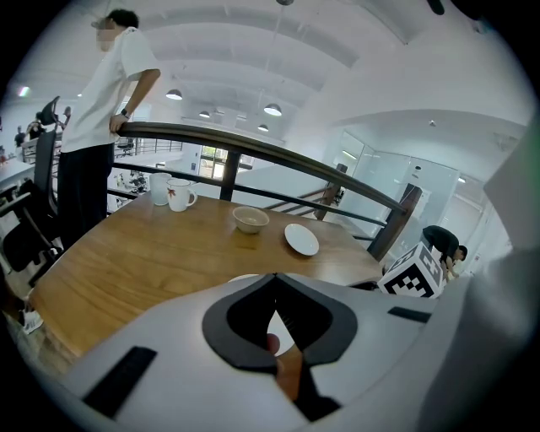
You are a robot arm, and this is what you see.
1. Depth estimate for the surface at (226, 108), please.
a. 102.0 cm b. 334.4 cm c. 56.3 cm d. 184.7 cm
b
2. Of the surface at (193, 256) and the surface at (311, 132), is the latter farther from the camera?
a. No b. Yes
b
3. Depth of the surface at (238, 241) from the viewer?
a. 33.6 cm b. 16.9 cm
a
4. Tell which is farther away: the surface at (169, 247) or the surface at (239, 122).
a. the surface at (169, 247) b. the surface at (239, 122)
b
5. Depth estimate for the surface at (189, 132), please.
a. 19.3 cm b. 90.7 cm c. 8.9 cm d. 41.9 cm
d
